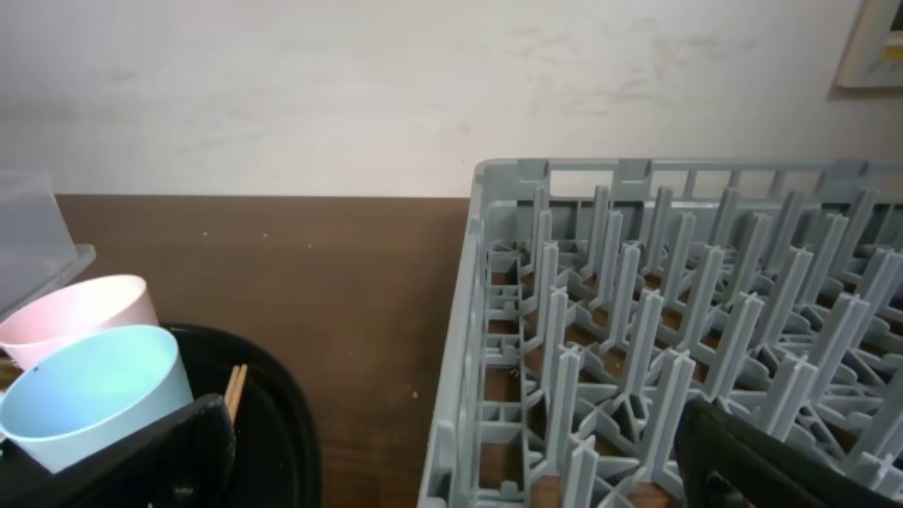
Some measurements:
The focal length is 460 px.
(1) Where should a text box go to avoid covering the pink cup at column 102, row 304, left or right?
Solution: right
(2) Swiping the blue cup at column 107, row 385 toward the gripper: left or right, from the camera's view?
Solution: right
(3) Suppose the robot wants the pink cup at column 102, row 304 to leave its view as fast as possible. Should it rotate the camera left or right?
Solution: right
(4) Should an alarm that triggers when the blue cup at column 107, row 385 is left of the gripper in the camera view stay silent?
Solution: no
